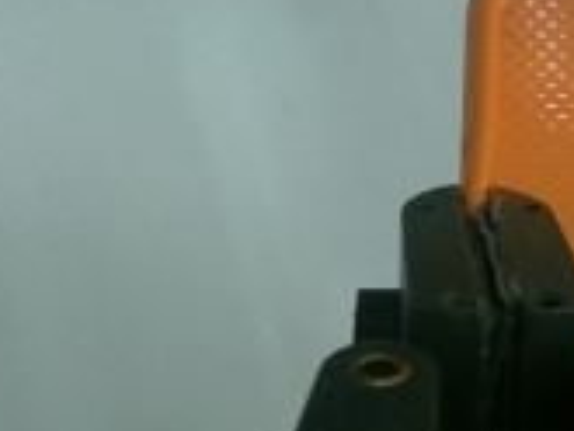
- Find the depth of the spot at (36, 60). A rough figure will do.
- 9 in
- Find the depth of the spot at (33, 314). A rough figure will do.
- 8 in
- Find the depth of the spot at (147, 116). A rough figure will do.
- 9 in
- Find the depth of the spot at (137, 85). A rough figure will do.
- 9 in
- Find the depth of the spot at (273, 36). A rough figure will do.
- 11 in
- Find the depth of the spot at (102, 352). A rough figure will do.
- 8 in
